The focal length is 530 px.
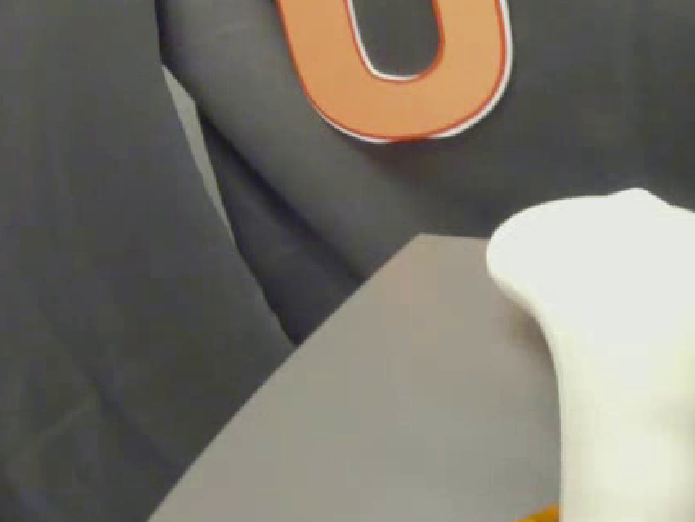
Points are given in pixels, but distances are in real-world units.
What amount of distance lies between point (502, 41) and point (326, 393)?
13.80 inches

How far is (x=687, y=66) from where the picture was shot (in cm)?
31.5

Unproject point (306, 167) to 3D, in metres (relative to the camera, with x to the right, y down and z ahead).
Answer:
(-0.056, -0.120, 0.617)

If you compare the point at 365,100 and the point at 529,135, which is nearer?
the point at 529,135

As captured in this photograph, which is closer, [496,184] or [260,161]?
[496,184]

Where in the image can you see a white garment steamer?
[632, 391]

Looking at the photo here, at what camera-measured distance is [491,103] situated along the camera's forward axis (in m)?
0.444

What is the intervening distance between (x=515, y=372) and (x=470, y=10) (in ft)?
1.191

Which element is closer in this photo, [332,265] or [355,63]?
[355,63]

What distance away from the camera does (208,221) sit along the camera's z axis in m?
0.676

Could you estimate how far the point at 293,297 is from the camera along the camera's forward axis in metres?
0.785

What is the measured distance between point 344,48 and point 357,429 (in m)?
0.427

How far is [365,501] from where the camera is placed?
0.167m

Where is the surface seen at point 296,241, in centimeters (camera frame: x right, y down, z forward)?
(-7.1, -3.0, 71.1)

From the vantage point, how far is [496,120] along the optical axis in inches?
17.83

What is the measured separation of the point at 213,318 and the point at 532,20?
1.754 ft

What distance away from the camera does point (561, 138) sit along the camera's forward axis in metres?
0.422

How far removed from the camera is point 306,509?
0.573 feet
